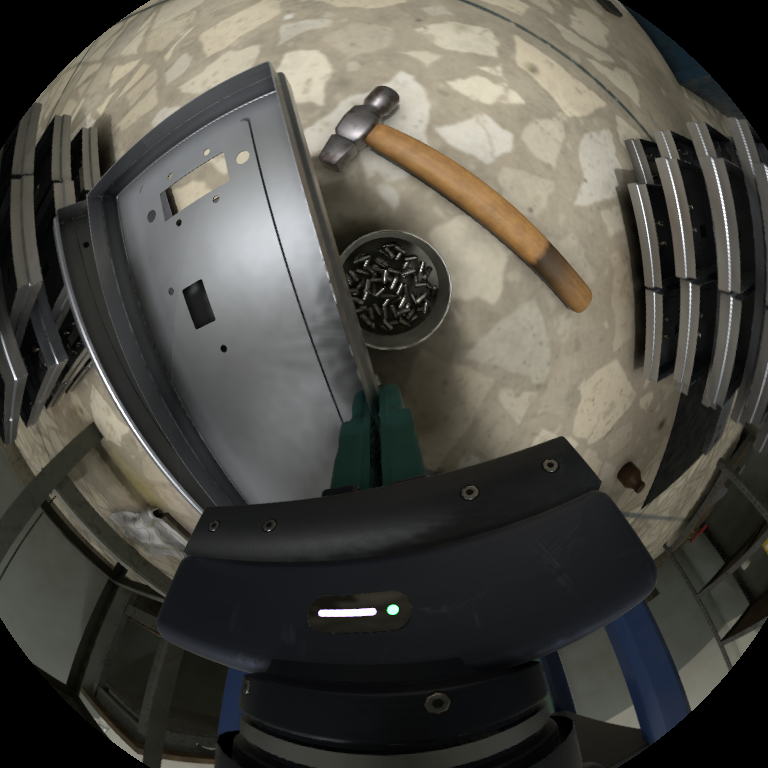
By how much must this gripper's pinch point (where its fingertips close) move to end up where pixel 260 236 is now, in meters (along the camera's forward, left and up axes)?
(-0.040, 0.060, 0.085)

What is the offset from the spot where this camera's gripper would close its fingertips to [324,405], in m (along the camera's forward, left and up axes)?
(0.002, 0.032, -0.002)

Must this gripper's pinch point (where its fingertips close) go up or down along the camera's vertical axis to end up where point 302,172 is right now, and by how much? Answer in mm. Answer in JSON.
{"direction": "up", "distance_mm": 98}

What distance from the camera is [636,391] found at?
0.327 meters

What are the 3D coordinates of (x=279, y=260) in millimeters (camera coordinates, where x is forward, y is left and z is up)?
(119, 52, 62)

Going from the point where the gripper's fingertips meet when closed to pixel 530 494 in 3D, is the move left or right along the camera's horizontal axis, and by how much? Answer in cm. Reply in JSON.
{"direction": "right", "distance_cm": 3.4}

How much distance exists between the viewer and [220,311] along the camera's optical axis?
128mm

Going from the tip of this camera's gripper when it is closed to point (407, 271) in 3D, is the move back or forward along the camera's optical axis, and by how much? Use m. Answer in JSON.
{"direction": "forward", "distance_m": 0.085}

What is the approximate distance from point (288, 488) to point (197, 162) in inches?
8.85

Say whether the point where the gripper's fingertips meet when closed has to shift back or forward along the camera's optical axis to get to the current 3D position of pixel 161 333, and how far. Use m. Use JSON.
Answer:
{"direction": "back", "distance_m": 0.022}

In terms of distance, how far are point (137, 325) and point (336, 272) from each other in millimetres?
137

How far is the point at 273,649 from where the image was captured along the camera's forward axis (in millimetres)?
29

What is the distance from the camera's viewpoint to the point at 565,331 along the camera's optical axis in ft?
0.923

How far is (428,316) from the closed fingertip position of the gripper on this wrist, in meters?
0.148

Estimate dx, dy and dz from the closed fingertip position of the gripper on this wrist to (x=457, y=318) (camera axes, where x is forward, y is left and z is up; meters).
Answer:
(0.121, -0.080, 0.080)

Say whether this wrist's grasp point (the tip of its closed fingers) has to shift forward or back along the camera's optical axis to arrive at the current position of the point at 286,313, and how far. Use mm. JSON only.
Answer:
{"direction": "back", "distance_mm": 22}

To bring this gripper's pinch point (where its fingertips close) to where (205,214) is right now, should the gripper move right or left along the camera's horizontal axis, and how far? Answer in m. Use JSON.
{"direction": "left", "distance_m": 0.094}

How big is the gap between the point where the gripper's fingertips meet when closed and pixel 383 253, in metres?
0.157

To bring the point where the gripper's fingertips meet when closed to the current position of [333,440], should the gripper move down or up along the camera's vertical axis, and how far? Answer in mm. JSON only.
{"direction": "down", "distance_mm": 25}
